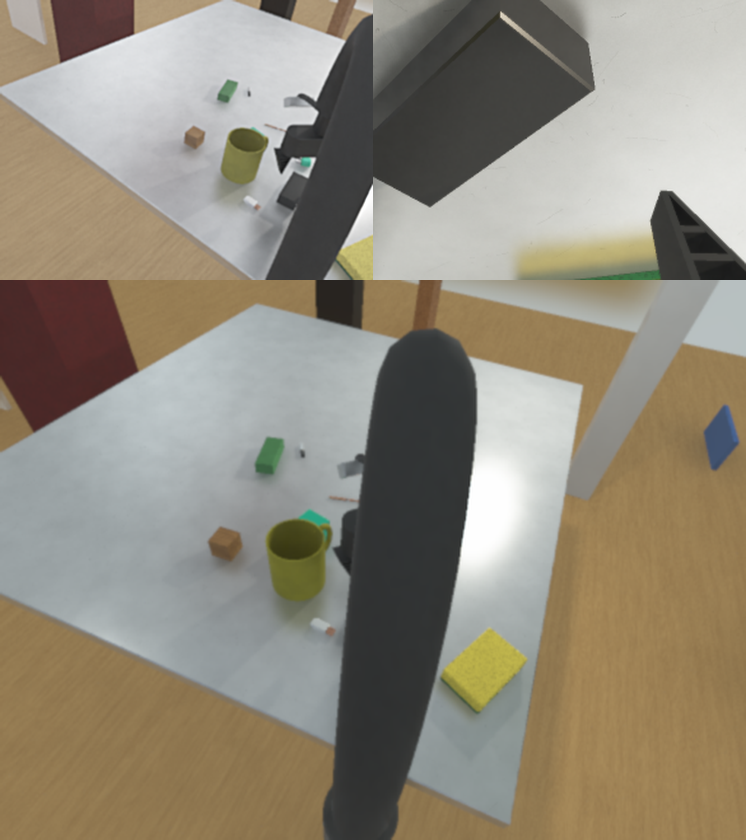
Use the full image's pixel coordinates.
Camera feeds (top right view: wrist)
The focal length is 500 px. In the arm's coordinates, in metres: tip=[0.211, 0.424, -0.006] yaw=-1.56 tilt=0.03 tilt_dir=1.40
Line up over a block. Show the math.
Block: at (473, 93)
Where the gripper would land: (482, 113)
Offset right in the picture ~ -0.003 m
Offset up in the picture ~ 0.009 m
Picture right, in the arm's axes = (cos(yaw), sin(yaw)) = (cos(-1.56), sin(-1.56)) = (0.011, -1.000)
Picture up, in the arm's axes = (-sin(yaw), cos(yaw)) = (1.000, 0.011)
Move = offset right * picture right + offset up * picture up = -0.003 * (0.011, -1.000) + 0.009 * (1.000, 0.011) = (0.009, 0.003) m
New position = tip + move = (0.211, 0.424) + (0.009, 0.003) = (0.220, 0.427) m
Distance to move = sqrt(0.009**2 + 0.003**2) = 0.009 m
Lined up to begin with (within 0.02 m)? 0.009 < 0.02, so yes
